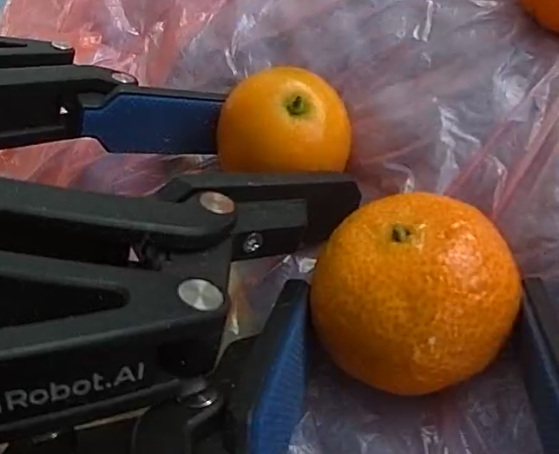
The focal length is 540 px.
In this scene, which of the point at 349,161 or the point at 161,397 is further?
the point at 349,161

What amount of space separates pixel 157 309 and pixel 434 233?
5.4cm

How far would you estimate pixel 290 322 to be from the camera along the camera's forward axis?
0.344 ft

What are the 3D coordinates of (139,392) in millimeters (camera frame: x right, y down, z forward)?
(-21, 24, 75)

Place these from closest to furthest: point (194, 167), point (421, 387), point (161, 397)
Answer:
point (161, 397) → point (421, 387) → point (194, 167)

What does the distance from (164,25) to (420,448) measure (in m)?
0.17

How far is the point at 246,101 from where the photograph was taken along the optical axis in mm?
133

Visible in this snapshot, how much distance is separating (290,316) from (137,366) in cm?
4.2

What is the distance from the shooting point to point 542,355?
3.30 inches

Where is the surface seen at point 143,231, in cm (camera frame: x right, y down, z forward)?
(-2.3, 0.1, 9.0)

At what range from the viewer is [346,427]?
109mm

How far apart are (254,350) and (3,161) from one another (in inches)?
5.79

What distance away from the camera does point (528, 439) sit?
9.3 cm

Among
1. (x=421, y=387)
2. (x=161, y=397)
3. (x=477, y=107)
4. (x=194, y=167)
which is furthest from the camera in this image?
(x=194, y=167)

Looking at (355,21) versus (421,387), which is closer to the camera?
(421,387)

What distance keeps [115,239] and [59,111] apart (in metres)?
0.06

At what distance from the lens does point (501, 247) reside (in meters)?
0.10

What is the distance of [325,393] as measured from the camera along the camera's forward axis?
11.5 cm

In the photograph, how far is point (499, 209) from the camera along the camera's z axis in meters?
0.12

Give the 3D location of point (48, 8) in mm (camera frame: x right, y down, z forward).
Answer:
(-118, -98, 227)

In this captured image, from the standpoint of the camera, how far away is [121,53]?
0.19m

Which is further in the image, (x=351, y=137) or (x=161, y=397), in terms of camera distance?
(x=351, y=137)

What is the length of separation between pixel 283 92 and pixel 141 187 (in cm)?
5.7
